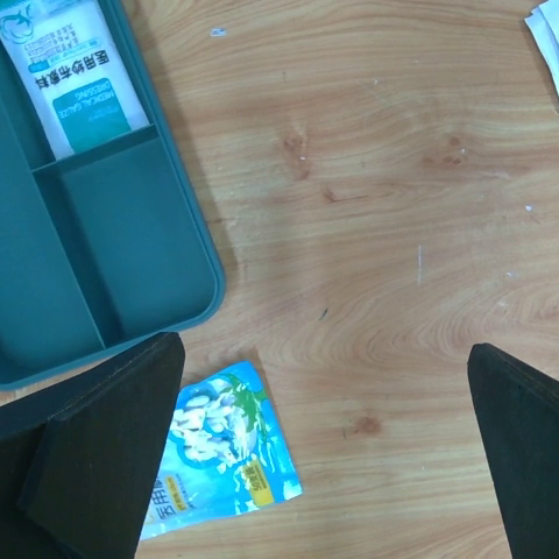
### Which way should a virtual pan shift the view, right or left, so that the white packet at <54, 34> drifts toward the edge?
Right

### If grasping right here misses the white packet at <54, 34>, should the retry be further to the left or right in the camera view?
Left

